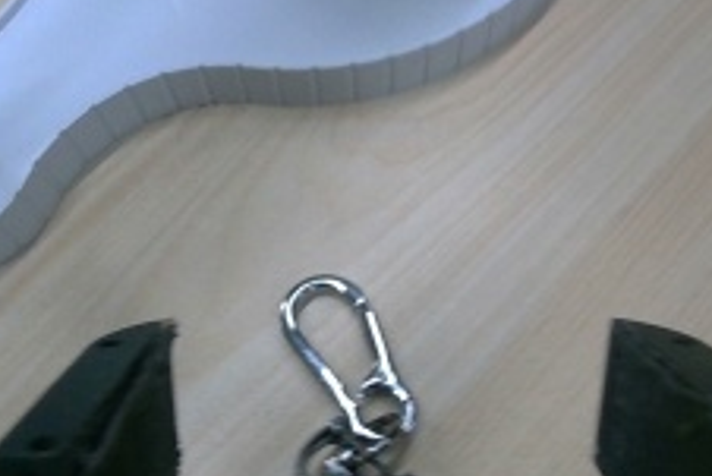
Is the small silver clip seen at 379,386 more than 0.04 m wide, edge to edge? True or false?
false
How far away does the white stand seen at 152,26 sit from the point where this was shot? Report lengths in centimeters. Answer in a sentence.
Relative to the camera, the white stand seen at 152,26 sits at a depth of 18.9 cm.
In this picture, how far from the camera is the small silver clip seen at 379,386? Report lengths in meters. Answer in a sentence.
Relative to the camera, the small silver clip seen at 379,386 sits at a depth of 0.165 m.
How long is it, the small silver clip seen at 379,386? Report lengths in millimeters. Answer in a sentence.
The longest visible dimension of the small silver clip seen at 379,386 is 46 mm.
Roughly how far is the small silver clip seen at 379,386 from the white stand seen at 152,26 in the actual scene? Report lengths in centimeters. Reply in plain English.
Straight-line distance, the small silver clip seen at 379,386 to the white stand seen at 152,26: 11.7 cm.
